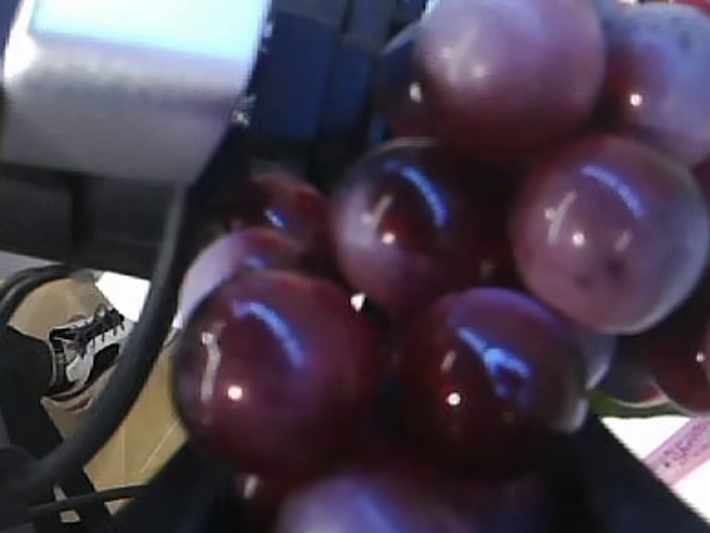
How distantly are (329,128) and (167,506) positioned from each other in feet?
0.221

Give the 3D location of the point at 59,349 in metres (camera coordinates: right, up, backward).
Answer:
(-0.482, -0.135, -1.503)

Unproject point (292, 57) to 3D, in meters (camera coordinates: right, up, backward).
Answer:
(-0.009, 0.032, -0.137)

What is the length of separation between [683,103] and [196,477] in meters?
0.063

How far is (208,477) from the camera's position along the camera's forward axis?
0.312ft

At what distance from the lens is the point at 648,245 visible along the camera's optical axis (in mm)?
81

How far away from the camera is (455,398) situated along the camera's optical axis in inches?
3.17

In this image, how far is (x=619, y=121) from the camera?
0.089 metres

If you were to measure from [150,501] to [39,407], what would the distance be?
1.731ft

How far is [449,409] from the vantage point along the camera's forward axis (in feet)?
0.265

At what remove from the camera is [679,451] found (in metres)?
0.352

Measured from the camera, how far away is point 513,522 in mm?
90

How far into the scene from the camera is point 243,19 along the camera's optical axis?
110 mm

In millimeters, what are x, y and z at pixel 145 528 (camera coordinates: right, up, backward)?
(-20, -24, -86)

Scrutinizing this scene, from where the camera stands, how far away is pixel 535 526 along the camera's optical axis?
9.6cm
